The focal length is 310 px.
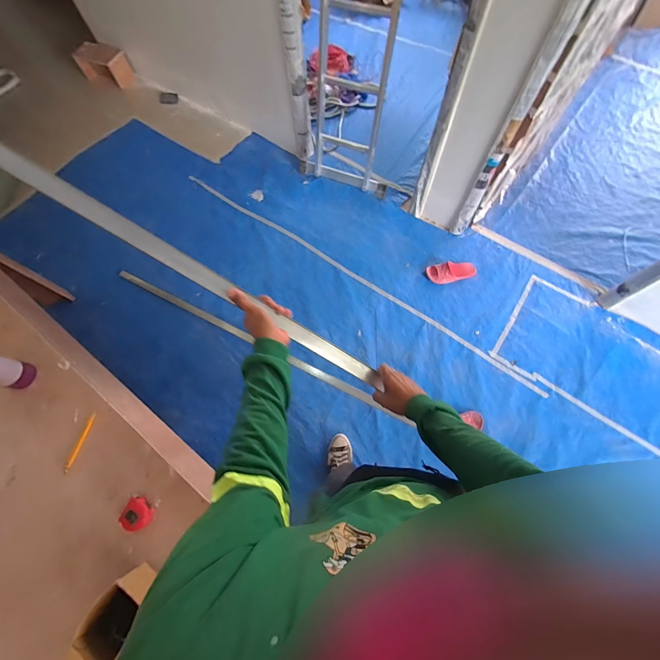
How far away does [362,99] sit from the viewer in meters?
2.10

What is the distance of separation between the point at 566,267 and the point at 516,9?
47.43 inches

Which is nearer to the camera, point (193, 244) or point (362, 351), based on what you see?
point (362, 351)

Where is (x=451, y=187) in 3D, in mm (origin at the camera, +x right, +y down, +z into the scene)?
(603, -707, 1545)

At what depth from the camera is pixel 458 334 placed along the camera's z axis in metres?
1.57

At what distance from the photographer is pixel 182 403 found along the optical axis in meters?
1.54

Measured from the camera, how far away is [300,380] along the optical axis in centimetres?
149.9

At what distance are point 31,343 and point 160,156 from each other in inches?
64.48

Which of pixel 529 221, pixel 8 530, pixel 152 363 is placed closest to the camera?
pixel 8 530

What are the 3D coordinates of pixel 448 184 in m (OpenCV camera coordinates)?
(0.584, -0.718, 1.532)

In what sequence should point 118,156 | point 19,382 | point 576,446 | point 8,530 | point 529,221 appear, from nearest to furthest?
point 8,530 < point 19,382 < point 576,446 < point 529,221 < point 118,156

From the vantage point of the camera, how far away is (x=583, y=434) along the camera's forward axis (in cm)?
135.9

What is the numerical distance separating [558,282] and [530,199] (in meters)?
0.55

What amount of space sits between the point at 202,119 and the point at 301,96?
82.7 centimetres

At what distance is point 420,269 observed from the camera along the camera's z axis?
67.16 inches

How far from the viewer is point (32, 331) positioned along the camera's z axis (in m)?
0.89

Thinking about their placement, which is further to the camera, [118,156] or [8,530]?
[118,156]

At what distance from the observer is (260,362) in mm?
555

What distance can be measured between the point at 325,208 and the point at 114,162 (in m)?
1.37

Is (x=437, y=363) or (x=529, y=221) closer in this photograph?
(x=437, y=363)

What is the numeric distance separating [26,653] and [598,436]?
6.357ft

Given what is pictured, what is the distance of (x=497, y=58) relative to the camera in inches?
40.61

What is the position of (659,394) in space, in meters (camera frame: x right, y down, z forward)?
(1.432, 0.281, 1.352)
